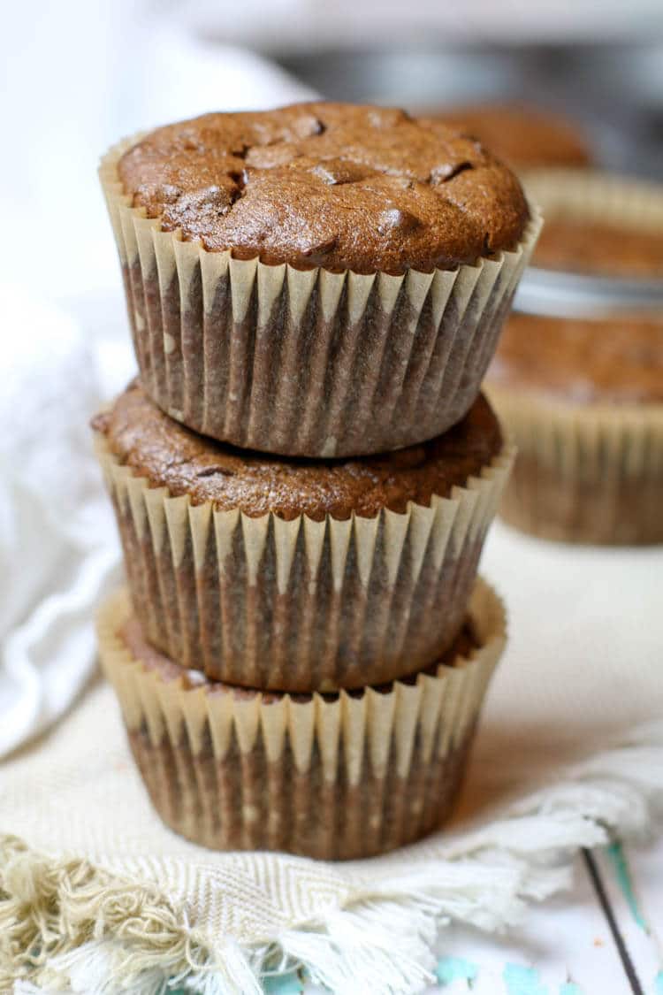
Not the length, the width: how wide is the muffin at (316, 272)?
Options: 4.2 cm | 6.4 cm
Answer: 6.4 cm
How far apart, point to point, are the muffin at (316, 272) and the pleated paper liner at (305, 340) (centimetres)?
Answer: 1.3 cm.
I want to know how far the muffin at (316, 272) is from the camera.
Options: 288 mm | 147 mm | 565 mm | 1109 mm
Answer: 288 mm
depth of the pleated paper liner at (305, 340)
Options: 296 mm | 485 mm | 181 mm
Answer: 296 mm
